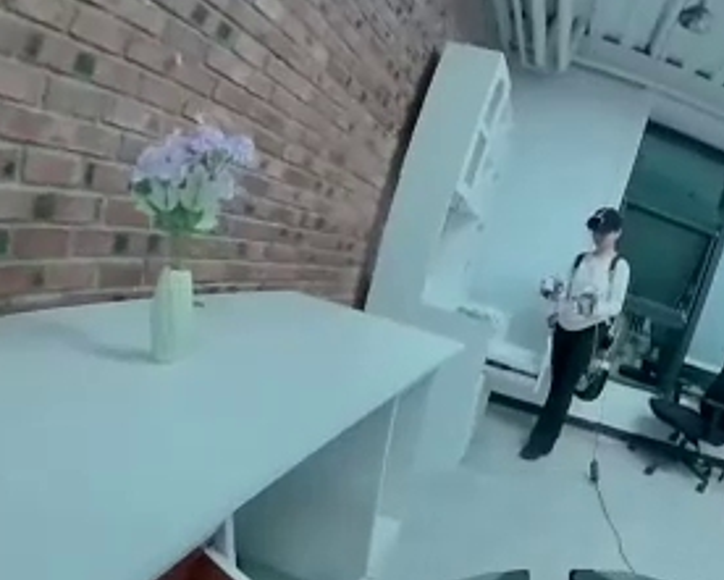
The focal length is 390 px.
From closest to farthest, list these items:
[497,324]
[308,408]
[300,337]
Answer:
1. [308,408]
2. [300,337]
3. [497,324]

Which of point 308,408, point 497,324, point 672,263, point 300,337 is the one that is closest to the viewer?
point 308,408

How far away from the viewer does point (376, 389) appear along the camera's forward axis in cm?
67.7

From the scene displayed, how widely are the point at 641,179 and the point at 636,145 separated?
410mm

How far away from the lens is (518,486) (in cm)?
176.5

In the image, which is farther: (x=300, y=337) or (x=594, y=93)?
(x=594, y=93)

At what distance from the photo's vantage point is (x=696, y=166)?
105.34 inches

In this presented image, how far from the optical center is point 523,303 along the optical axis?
2933 millimetres

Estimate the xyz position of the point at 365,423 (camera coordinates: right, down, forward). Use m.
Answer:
(-0.003, 0.316, 0.959)

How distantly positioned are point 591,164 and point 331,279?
2.272 m

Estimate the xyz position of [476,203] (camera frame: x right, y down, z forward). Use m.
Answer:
(0.624, -0.519, 2.295)

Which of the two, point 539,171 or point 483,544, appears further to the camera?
point 539,171

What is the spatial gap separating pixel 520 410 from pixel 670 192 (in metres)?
2.362

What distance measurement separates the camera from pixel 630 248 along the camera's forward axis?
2.910m

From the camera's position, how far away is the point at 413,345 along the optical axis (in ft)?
3.539

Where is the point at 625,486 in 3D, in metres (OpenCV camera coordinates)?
(1.490, 1.167, 1.793)

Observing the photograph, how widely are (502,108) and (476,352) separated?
133.4cm

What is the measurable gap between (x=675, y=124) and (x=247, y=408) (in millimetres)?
3831

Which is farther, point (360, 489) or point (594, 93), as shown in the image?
point (594, 93)

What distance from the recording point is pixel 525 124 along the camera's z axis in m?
2.985

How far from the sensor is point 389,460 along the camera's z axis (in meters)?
1.304

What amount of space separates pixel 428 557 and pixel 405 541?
119 millimetres

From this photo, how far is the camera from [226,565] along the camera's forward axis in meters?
0.432
